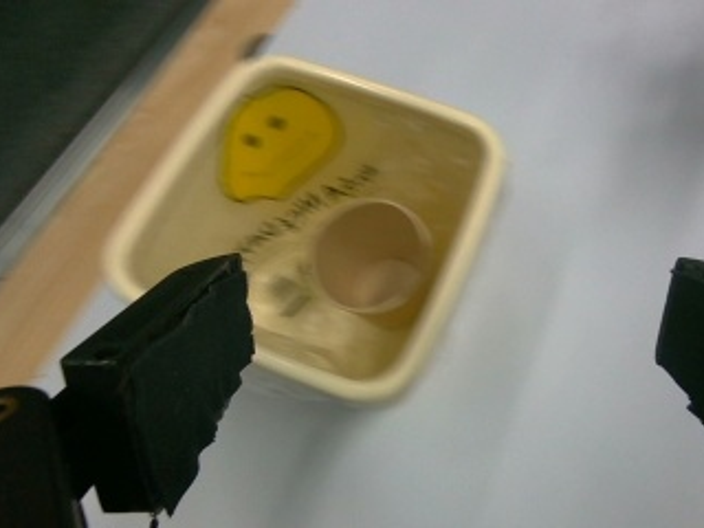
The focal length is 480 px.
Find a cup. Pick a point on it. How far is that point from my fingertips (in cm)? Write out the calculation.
Where the fingertips would meet: at (450, 295), depth: about 11.4 cm
Cup: at (372, 256), depth: about 36.6 cm
Forward = object depth - fingertip depth = 36.6 - 11.4 = 25.2 cm
Right of the fingertips: about -3.8 cm
Down from the fingertips: about -1.4 cm
Straight-line distance = sqrt(forward^2 + right^2 + down^2) = sqrt(25.2^2 + (-3.8)^2 + (-1.4)^2) = 25.5 cm
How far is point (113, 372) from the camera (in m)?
0.06
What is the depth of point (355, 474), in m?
0.33
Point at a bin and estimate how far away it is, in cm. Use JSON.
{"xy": [456, 278], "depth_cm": 22.1}
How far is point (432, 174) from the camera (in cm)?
30.1
